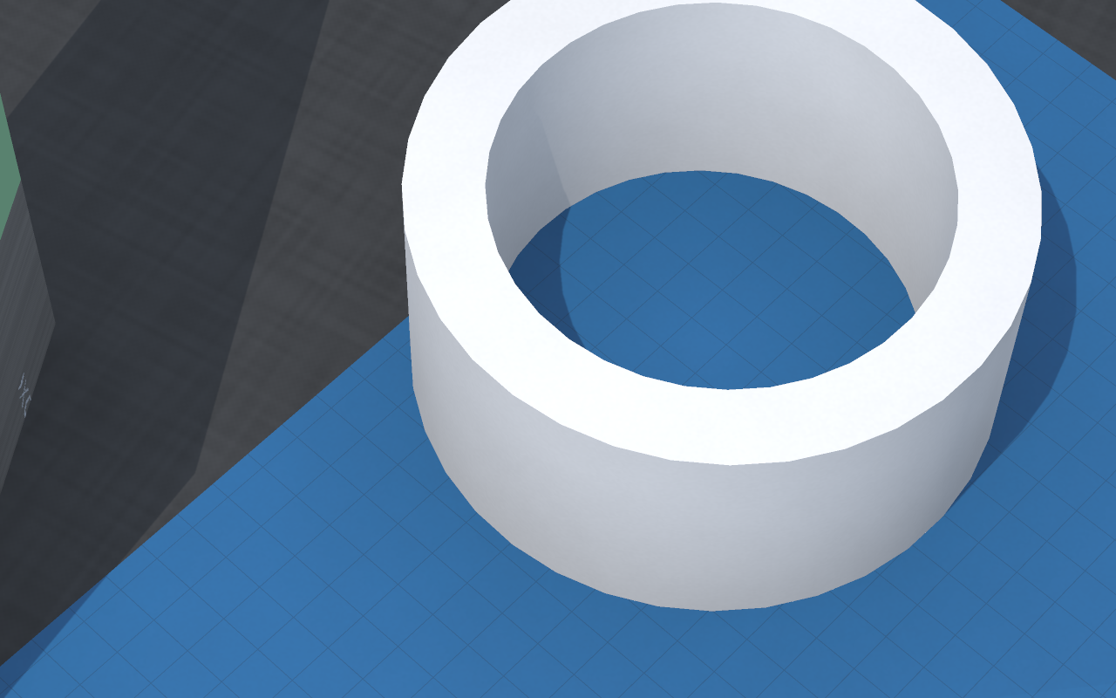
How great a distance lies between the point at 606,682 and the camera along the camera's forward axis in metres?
0.480

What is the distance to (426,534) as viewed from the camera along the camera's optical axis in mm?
494

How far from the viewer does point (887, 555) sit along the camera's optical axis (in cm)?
49.0

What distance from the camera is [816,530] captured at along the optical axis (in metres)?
0.469

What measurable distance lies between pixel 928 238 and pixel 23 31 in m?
0.175

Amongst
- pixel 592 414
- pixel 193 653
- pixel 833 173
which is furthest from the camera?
pixel 833 173

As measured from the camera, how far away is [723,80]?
1.681ft

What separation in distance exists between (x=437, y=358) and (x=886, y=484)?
0.243 ft

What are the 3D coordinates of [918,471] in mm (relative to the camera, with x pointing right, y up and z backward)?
(57, -19, -470)

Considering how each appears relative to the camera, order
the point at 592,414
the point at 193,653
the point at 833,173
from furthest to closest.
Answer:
the point at 833,173, the point at 193,653, the point at 592,414

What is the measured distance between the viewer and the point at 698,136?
0.526 meters

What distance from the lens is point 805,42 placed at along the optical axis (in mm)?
498

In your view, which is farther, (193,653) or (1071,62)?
(1071,62)

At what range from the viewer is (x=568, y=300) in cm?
52.0

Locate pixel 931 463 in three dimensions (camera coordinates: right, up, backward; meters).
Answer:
(0.060, -0.018, -0.472)

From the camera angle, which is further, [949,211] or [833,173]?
[833,173]

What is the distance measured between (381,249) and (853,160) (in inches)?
3.34

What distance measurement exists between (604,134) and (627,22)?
0.030 m

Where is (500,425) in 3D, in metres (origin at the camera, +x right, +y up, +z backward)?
(-0.009, -0.012, -0.464)

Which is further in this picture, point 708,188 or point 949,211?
point 708,188

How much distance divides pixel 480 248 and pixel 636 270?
62mm

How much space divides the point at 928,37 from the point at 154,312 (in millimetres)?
142

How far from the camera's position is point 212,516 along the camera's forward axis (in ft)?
1.626
